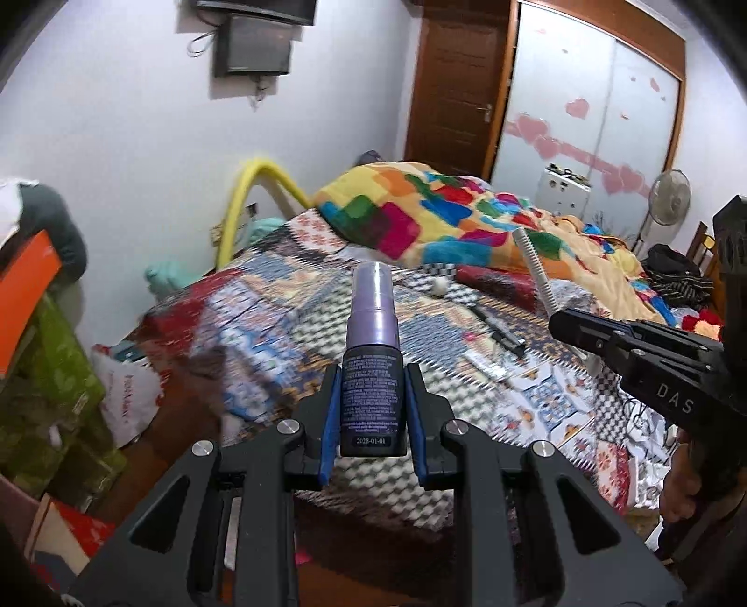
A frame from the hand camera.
How wide is the small purple spray bottle @ [372, 418], so I know how far to open the claw? No need to be exact.
Around 23 mm across.
Work out how far the patterned bedsheet @ [252, 335] is from the small purple spray bottle @ [372, 418]. No need to be exact.
The distance is about 360 mm.
Seen from the camera, which is farther off, the patchwork bedspread @ [408, 211] or the patterned bedsheet @ [252, 335]?
The patchwork bedspread lies farther out.
